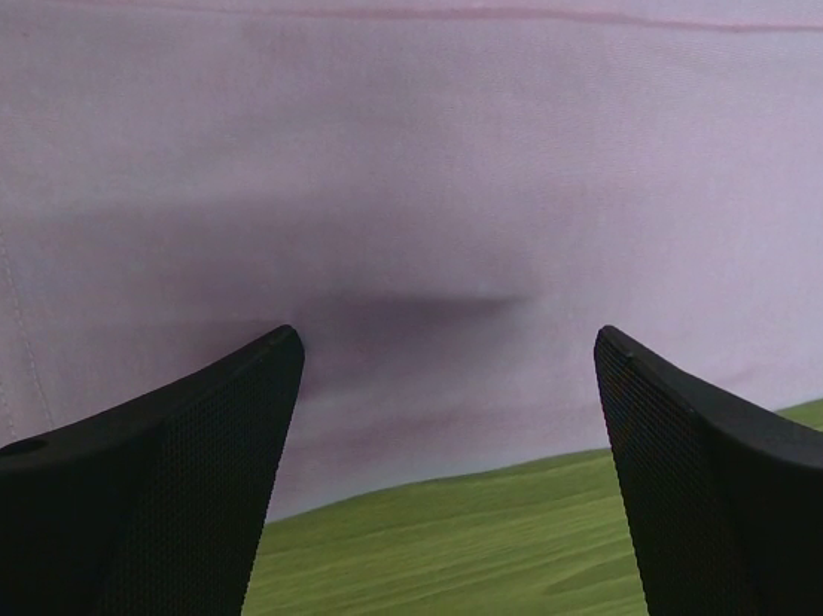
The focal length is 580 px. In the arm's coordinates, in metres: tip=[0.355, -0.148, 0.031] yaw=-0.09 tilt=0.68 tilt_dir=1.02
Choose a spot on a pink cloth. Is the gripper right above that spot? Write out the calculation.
Pink cloth: at (450, 139)
Where the gripper would land: (427, 319)
Offset right in the image ≈ 0.007 m
Offset up in the image ≈ 0.050 m
Image right, in the arm's axes = (cos(yaw), sin(yaw)) = (cos(-0.09), sin(-0.09)) = (0.996, -0.090)
Image up, in the arm's axes = (-sin(yaw), cos(yaw)) = (0.090, 0.996)
Move = offset right · image right + offset up · image up = 0.007 · (0.996, -0.090) + 0.050 · (0.090, 0.996) = (0.011, 0.049) m
Target = tip + move = (0.355, -0.148) + (0.011, 0.049) = (0.366, -0.099) m
Length of the move = √(0.011² + 0.049²) = 0.050 m
Lined up (within 0.02 m)? 0.050 ≥ 0.02, so no
